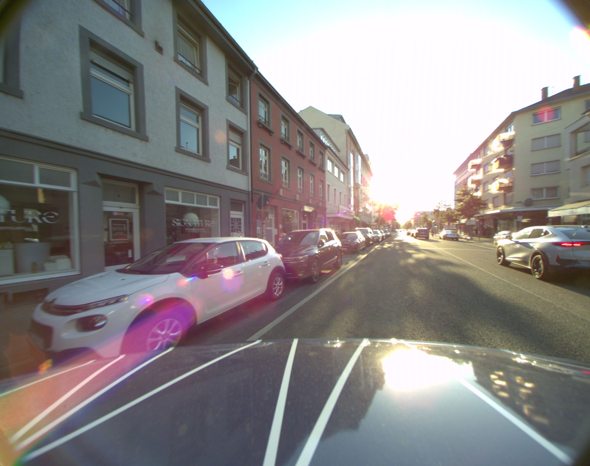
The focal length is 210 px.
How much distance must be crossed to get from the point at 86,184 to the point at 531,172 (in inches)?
1604

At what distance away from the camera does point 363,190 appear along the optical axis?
41970 mm

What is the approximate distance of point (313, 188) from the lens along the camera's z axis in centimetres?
1852

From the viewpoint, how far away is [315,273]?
246 inches

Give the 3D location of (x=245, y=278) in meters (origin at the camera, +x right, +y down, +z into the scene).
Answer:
(-0.92, 0.78, 3.78)

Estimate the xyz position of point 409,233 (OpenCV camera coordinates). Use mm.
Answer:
(27808, -549, 50862)

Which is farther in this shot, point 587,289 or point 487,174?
point 487,174

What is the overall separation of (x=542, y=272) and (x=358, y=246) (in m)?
8.55

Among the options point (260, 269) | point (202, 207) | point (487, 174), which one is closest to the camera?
point (260, 269)

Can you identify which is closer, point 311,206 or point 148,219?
point 148,219

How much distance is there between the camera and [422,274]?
774 centimetres

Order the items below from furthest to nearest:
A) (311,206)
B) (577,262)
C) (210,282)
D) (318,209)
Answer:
(318,209)
(311,206)
(577,262)
(210,282)

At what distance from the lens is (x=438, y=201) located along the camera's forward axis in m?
49.3

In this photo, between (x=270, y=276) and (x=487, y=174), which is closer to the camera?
(x=270, y=276)

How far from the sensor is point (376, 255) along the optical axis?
43.6 feet

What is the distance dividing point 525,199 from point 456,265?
2831 cm

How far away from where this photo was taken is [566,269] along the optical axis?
4.98 m

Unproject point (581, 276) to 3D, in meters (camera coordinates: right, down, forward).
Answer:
(6.56, 0.94, 4.75)

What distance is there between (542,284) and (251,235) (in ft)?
34.1

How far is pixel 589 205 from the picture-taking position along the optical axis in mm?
16489

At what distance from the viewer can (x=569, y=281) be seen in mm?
4921

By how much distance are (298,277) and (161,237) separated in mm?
4556

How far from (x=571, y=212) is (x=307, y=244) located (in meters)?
22.2
